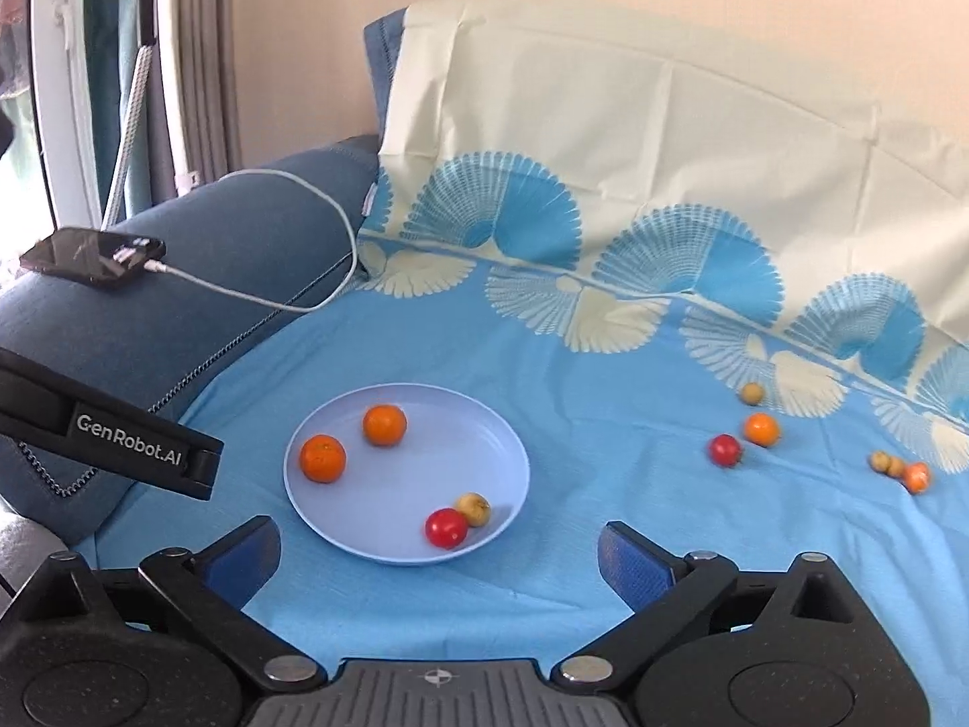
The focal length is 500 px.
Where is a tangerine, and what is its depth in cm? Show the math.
Location: (383, 423)
Opposite edges: (362, 425), (406, 425)
Size in the image = 406 - 362 = 44 px
Actual size ≈ 3.8 cm
Depth = focal length * actual size / size in the image = 500 * 3.8 / 44 = 43.2 cm
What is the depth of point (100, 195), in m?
0.80
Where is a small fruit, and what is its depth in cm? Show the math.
Location: (323, 459)
Opposite edges: (322, 435), (322, 482)
Size in the image = 482 - 435 = 47 px
Actual size ≈ 3.8 cm
Depth = focal length * actual size / size in the image = 500 * 3.8 / 47 = 40.4 cm
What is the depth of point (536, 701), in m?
0.05
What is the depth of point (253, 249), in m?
0.49
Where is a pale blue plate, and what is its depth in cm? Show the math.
Location: (457, 447)
Opposite edges: (284, 473), (529, 473)
Size in the image = 529 - 284 = 245 px
Actual size ≈ 19.3 cm
Depth = focal length * actual size / size in the image = 500 * 19.3 / 245 = 39.4 cm
